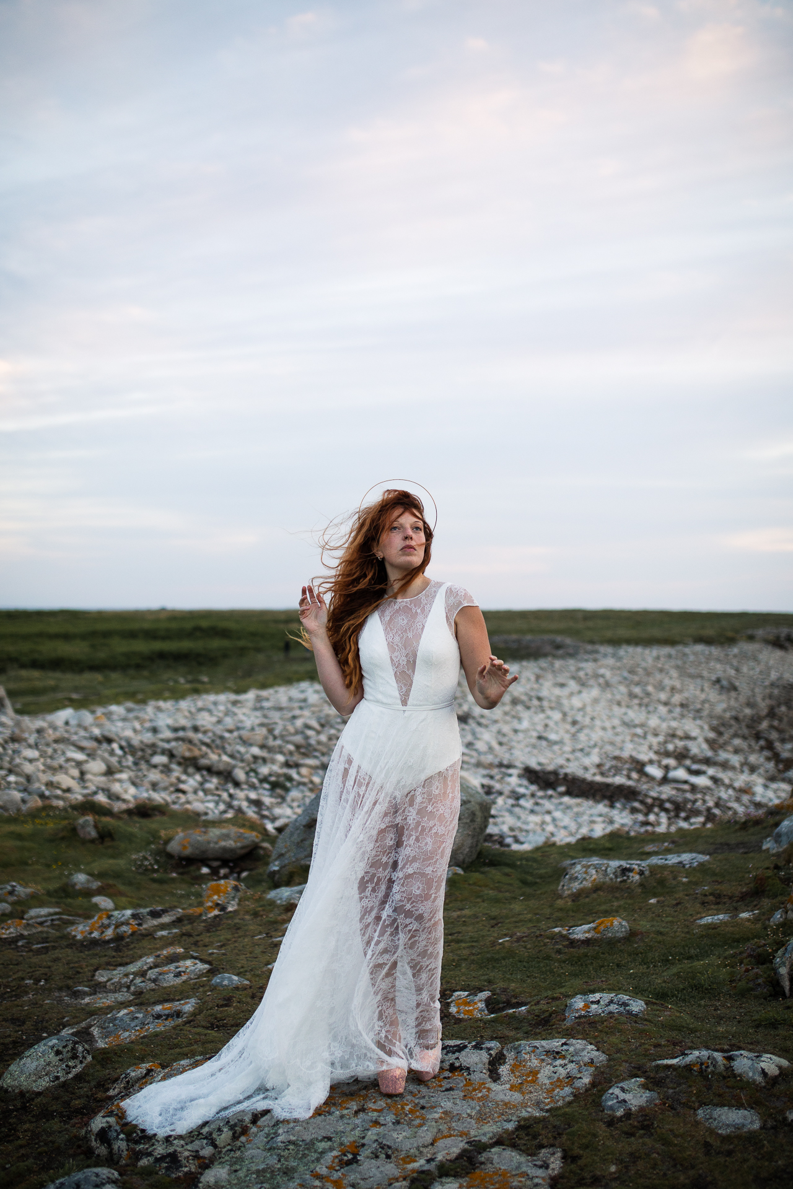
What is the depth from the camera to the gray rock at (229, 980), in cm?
537.9
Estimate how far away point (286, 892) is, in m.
7.559
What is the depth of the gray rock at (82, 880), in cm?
821.9
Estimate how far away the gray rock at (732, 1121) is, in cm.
302.5
